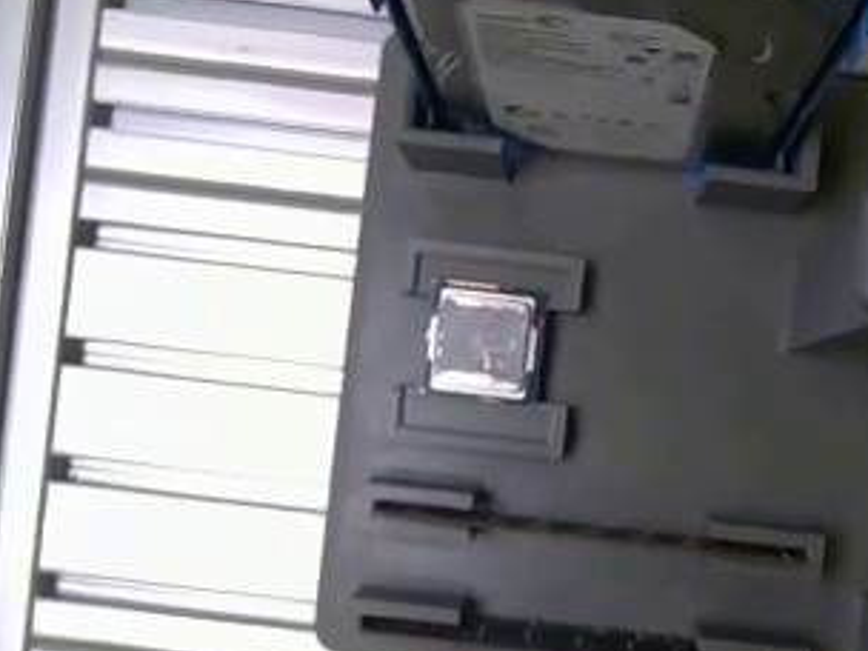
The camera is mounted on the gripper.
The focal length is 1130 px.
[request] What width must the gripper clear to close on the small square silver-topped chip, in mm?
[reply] 35
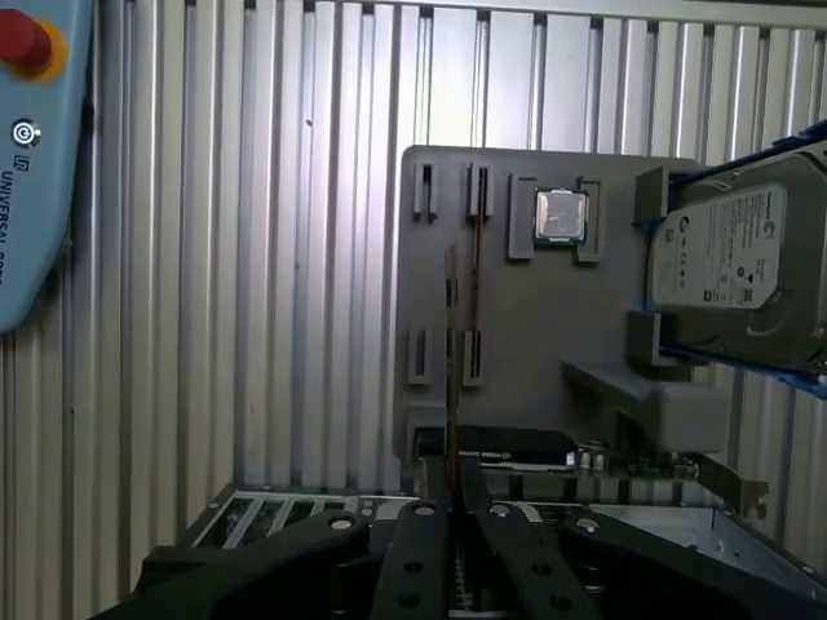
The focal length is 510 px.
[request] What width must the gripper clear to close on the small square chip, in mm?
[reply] 34
